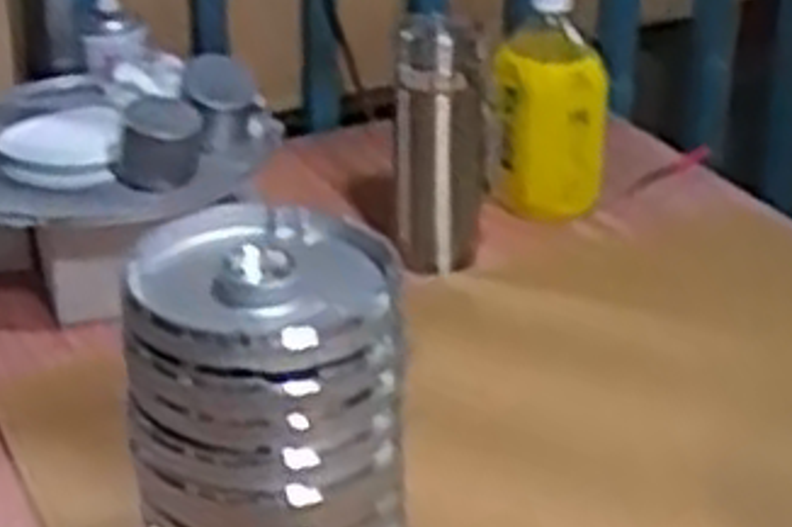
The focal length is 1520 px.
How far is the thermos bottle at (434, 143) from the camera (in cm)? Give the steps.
Edges: (441, 13), (441, 274)
Real size ~ 20.9 cm
Apparent size = 274 - 13 = 261 px
Distance from the camera = focal length * real size / apparent size = 1520 * 20.9 / 261 = 121.7 cm
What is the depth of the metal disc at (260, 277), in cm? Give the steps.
Edges: (121, 287), (398, 287)
Real size ~ 13.9 cm
Apparent size = 398 - 121 = 277 px
Distance from the camera = focal length * real size / apparent size = 1520 * 13.9 / 277 = 76.3 cm
